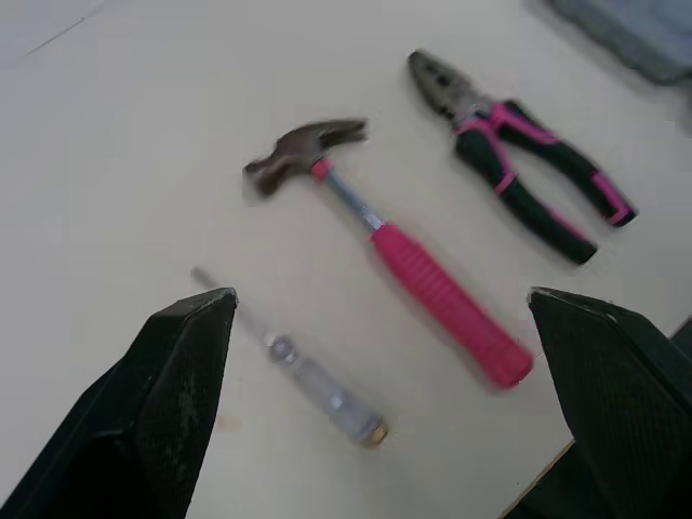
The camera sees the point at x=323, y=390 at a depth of 213 millimetres.
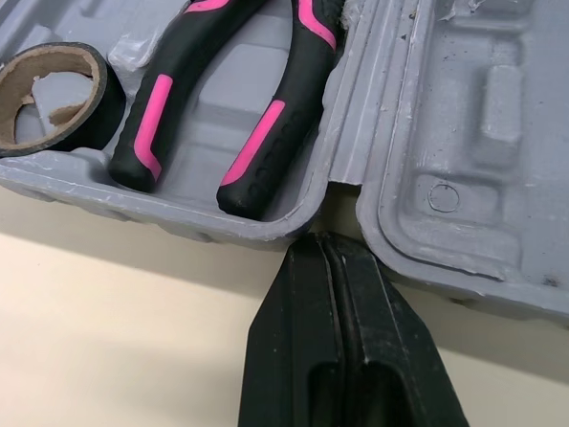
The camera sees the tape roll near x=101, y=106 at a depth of 107 millimetres.
